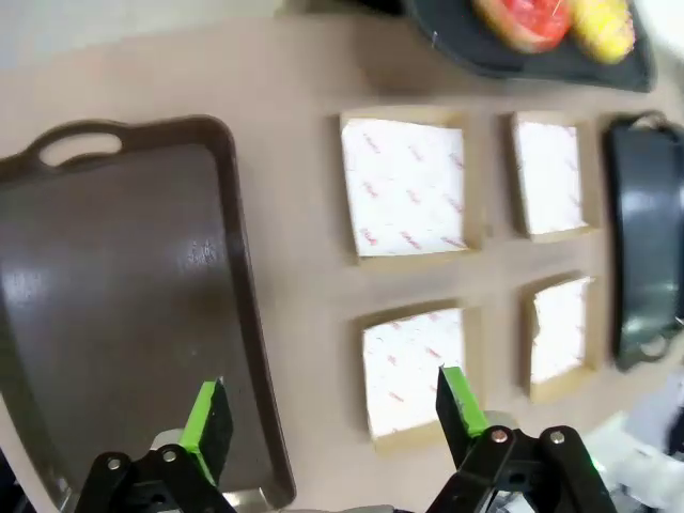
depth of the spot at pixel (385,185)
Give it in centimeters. 36.3 cm
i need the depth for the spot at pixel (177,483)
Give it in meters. 0.079 m
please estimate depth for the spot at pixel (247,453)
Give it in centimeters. 35.2 cm
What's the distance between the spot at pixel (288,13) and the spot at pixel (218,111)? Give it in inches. 4.9 in
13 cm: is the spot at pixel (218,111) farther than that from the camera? Yep
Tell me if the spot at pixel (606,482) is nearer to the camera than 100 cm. Yep
